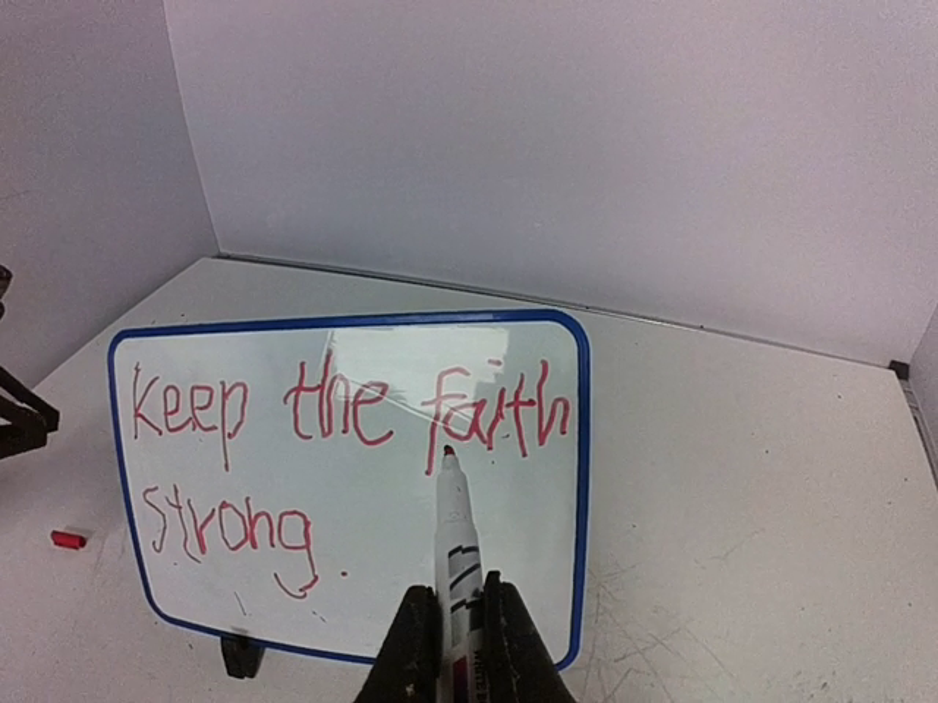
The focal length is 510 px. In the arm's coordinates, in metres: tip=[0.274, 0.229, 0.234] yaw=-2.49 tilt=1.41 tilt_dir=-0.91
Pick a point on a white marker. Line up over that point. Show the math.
White marker: pixel (463, 684)
Spot straight below the gripper: (468, 609)
Offset right in the image ≈ -0.001 m
Offset up in the image ≈ -0.021 m
Image right, in the arm's axes = (cos(yaw), sin(yaw)) = (cos(-2.49), sin(-2.49)) = (-0.795, -0.606)
Image up, in the arm's axes = (-sin(yaw), cos(yaw)) = (0.606, -0.795)
Move = offset right · image right + offset up · image up = -0.001 · (-0.795, -0.606) + (-0.021) · (0.606, -0.795) = (-0.012, 0.017) m
Target = tip + move = (0.274, 0.229) + (-0.012, 0.017) = (0.262, 0.246) m
Distance to move = √((-0.012)² + 0.017²) = 0.021 m
Already lined up (within 0.02 m)? 0.021 ≥ 0.02, so no
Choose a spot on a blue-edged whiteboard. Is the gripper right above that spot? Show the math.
Blue-edged whiteboard: pixel (282, 443)
Spot straight below the gripper: (468, 609)
Offset right in the image ≈ -0.108 m
Offset up in the image ≈ 0.144 m
Image right, in the arm's axes = (cos(yaw), sin(yaw)) = (cos(-2.49), sin(-2.49)) = (-0.795, -0.606)
Image up, in the arm's axes = (-sin(yaw), cos(yaw)) = (0.606, -0.795)
Move = offset right · image right + offset up · image up = -0.108 · (-0.795, -0.606) + 0.144 · (0.606, -0.795) = (0.173, -0.049) m
Target = tip + move = (0.274, 0.229) + (0.173, -0.049) = (0.447, 0.180) m
Distance to move = √(0.173² + (-0.049)²) = 0.180 m
Lined up (within 0.02 m)? 0.180 ≥ 0.02, so no
